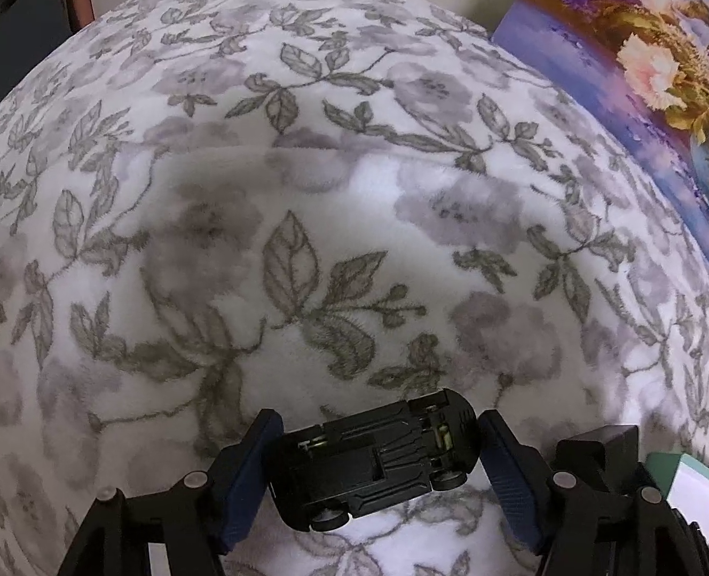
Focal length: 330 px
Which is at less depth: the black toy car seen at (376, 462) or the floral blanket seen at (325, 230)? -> the black toy car
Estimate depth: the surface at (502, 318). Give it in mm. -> 150 mm
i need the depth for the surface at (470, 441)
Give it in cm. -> 9.5 cm
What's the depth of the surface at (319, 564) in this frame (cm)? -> 10.3 cm
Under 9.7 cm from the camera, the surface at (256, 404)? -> no
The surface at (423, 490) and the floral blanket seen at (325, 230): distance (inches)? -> 4.6 in
